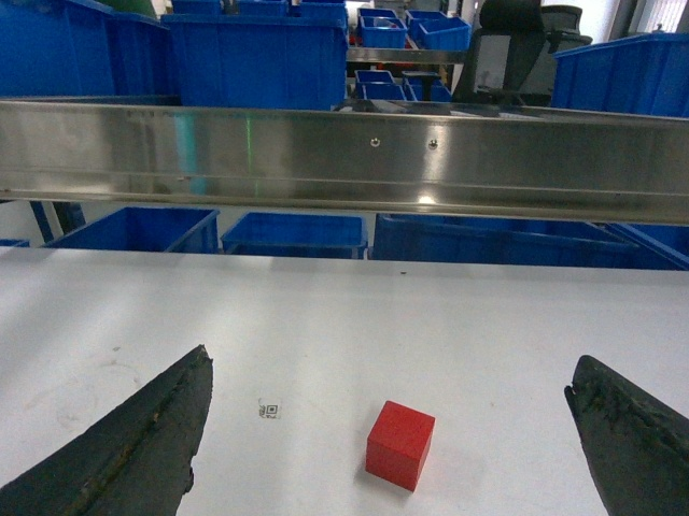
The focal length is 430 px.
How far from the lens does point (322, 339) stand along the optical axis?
0.413 metres

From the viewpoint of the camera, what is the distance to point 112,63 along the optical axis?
81.3 cm

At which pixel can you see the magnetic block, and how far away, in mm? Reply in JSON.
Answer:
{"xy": [401, 443], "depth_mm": 274}

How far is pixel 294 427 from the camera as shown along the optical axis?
32.5 cm

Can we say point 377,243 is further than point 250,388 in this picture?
Yes

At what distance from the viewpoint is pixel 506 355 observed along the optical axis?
403 mm

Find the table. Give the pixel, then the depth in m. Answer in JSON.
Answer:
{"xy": [452, 324], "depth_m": 0.440}

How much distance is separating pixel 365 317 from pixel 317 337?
0.057 metres

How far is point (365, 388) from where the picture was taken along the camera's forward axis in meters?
0.361

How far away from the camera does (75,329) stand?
0.412 meters

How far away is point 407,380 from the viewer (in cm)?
37.1

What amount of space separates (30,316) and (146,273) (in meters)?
0.117

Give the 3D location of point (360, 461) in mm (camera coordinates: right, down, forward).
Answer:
(4, 135, 301)

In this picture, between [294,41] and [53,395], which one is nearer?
[53,395]

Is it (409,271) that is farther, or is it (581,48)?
(581,48)

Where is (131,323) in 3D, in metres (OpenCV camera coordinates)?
(-0.218, 0.055, 0.424)

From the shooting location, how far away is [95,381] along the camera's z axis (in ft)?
1.169

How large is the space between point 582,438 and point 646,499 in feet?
0.058

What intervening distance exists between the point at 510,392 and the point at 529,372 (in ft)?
0.118
